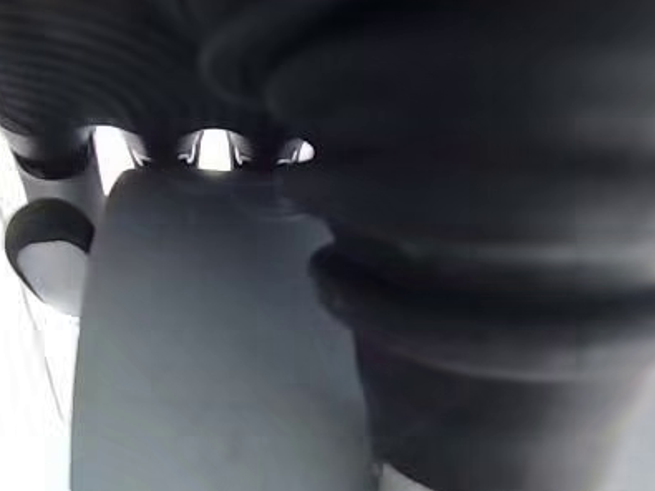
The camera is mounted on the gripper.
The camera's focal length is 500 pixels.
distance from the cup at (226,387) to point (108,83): 49 mm
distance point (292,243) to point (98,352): 37 mm
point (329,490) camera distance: 77 mm
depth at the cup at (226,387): 78 mm
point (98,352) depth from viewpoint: 77 mm
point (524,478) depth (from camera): 63 mm
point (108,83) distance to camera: 75 mm
